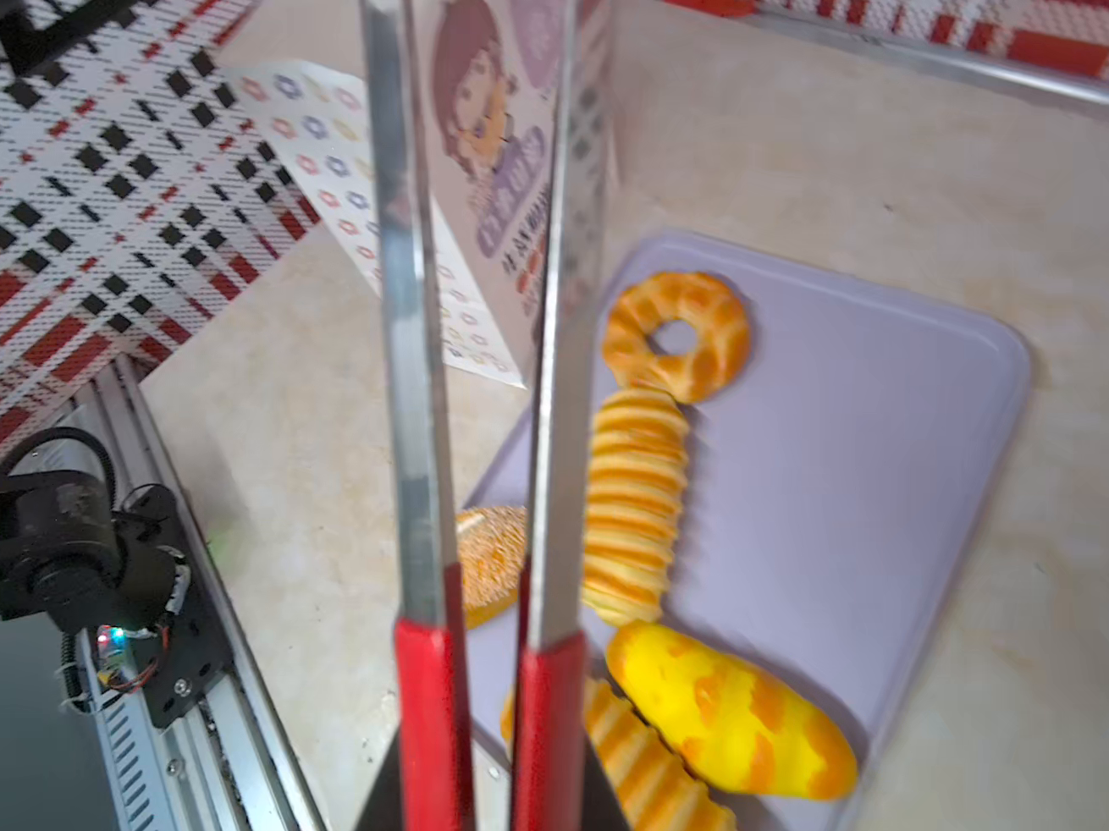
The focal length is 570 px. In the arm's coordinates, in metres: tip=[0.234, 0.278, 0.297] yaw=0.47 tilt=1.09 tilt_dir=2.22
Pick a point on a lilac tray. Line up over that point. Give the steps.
Lilac tray: pixel (846, 446)
Where the gripper would land: (637, 774)
Offset right in the image ~ 0.150 m
Offset up in the image ~ 0.164 m
Image right, in the arm's axes = (cos(yaw), sin(yaw)) = (cos(0.47), sin(0.47)) = (0.892, 0.453)
Image up, in the arm's axes = (-sin(yaw), cos(yaw)) = (-0.453, 0.892)
Move = offset right * image right + offset up * image up = 0.150 * (0.892, 0.453) + 0.164 * (-0.453, 0.892) = (0.060, 0.214) m
Goal = tip + move = (0.234, 0.278) + (0.060, 0.214) = (0.294, 0.492) m
Distance to move = sqrt(0.060**2 + 0.214**2) = 0.222 m
Lined up before moving (within 0.02 m)? 0.222 >= 0.02, so no
